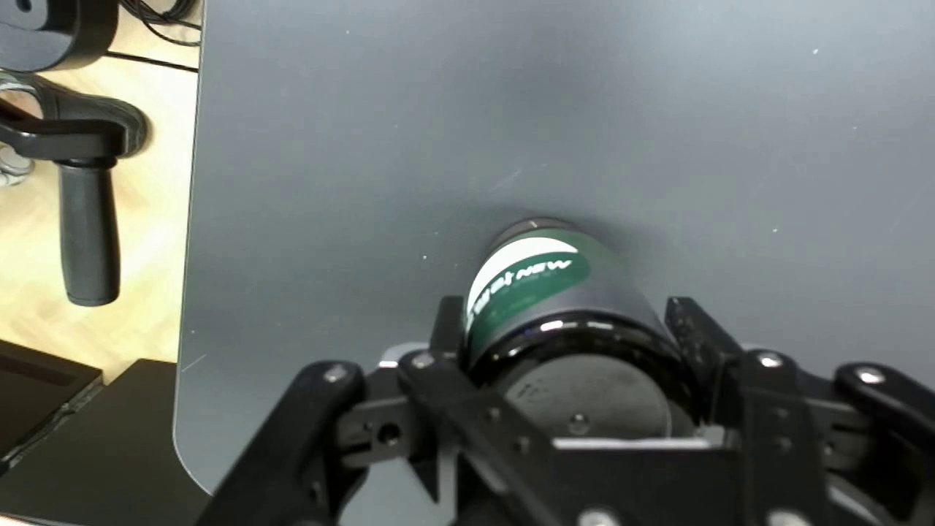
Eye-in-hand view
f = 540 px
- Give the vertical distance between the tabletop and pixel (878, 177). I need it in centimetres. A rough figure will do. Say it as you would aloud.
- Zero centimetres.
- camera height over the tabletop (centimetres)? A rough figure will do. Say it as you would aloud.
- Twenty-three centimetres.
